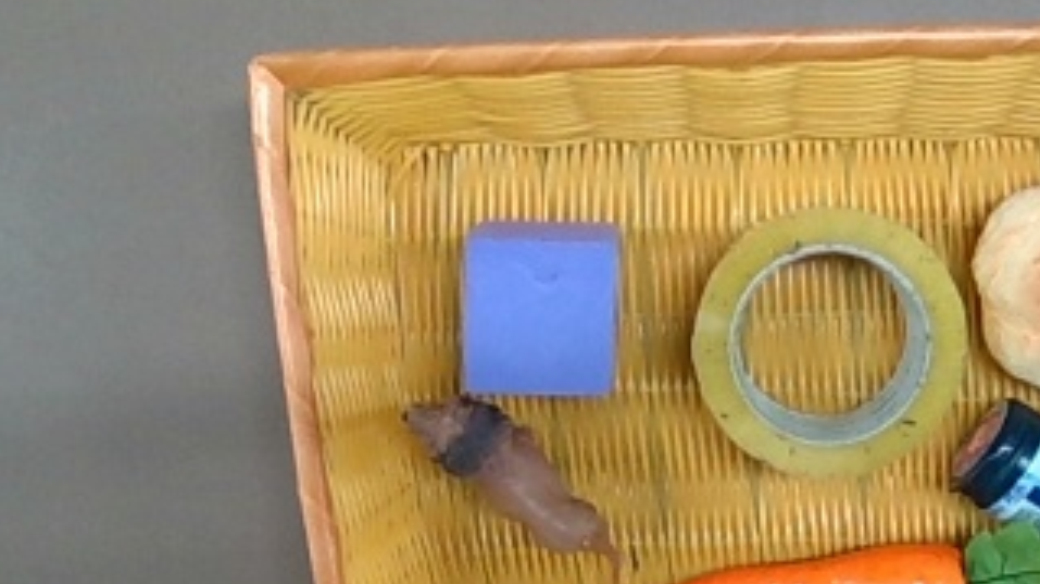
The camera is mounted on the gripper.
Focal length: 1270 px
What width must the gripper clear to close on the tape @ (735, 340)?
0.110 m
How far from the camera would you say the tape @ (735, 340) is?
0.522 m
